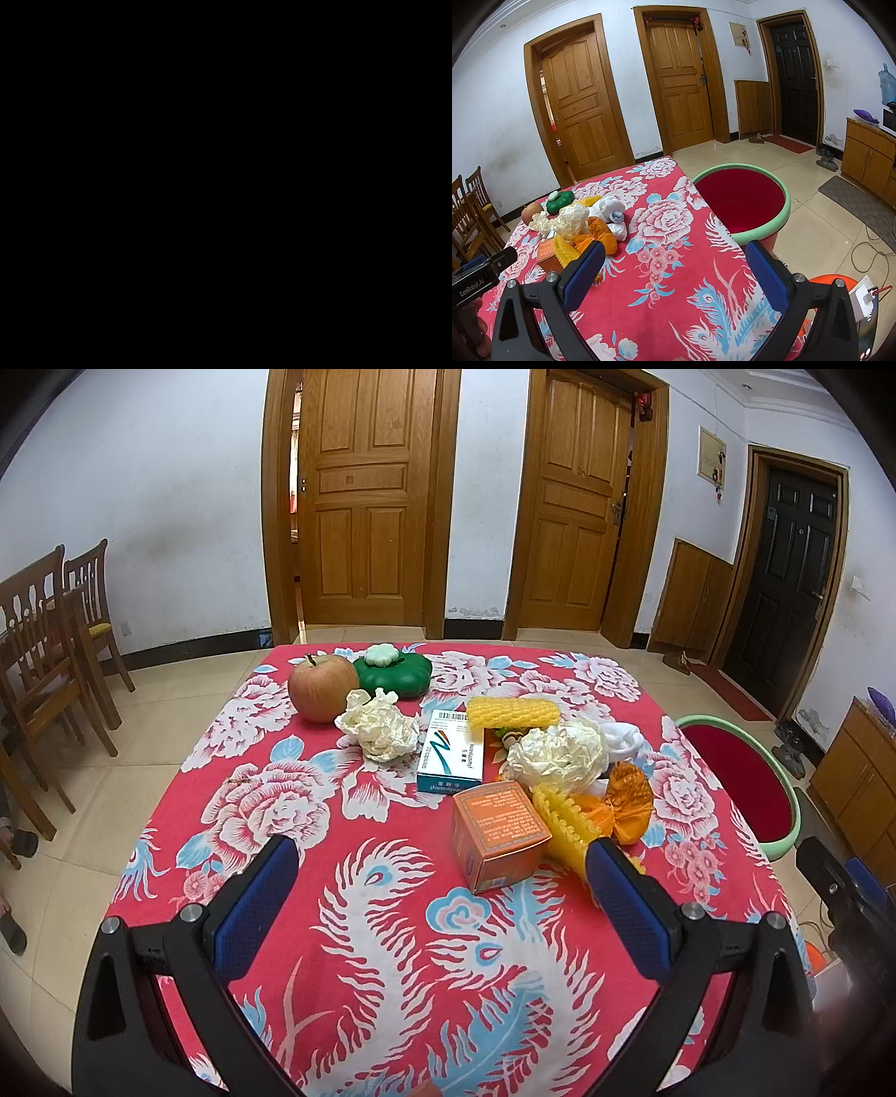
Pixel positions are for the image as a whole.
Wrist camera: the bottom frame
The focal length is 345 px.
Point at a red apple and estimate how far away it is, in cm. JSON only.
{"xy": [322, 689], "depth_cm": 29.4}
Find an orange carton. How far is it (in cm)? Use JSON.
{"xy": [499, 834], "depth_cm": 18.2}
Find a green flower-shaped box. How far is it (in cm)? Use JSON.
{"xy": [395, 675], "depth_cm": 36.4}
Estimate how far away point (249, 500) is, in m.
1.220
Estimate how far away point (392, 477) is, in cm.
149.0
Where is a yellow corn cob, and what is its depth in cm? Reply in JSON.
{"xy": [512, 711], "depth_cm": 27.4}
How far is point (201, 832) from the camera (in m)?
0.208
